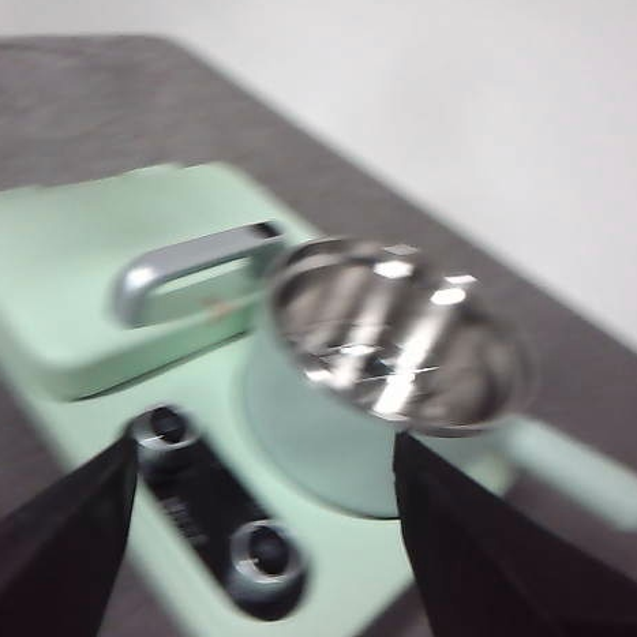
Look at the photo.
How much lateral travel brings the tool tip in line with the pot at pixel (390, 378), in cm? Leave out the unit. Count right as positive.
Answer: 8.4
Moving forward 61 centimetres along where it's aimed, does the hand stay short of the pot at pixel (390, 378)?
Answer: No
